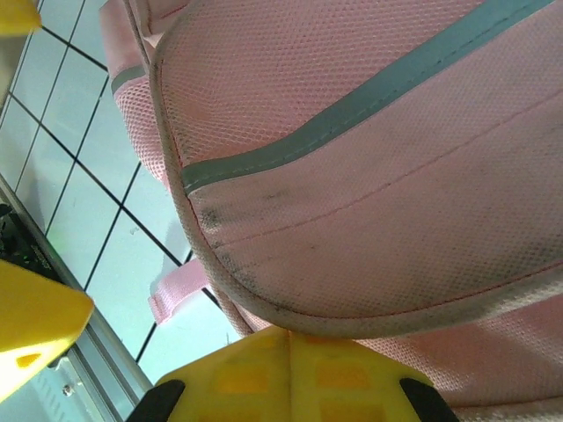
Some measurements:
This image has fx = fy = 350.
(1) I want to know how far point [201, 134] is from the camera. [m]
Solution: 0.113
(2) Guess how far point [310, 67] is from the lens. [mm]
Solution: 118
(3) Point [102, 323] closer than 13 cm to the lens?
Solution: Nope
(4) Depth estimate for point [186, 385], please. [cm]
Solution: 6.2
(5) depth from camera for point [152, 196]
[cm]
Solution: 30.1
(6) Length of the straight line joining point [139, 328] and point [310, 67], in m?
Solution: 0.268
